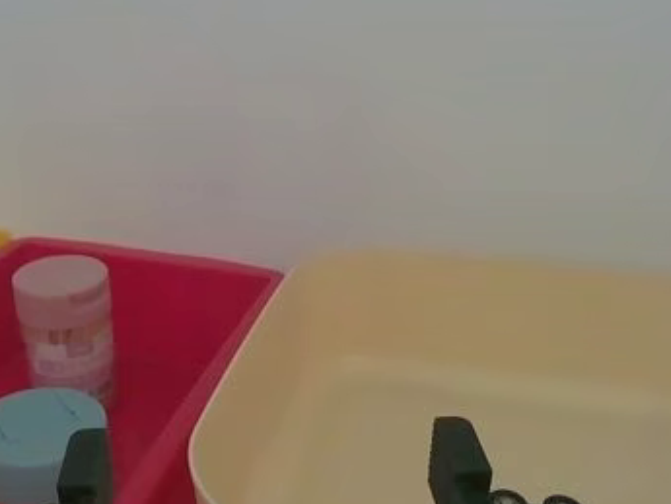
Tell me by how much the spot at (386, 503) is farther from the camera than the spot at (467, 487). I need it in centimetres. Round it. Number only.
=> 21
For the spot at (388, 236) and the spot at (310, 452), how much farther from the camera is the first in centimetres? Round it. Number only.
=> 11
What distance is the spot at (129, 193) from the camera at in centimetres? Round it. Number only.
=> 53
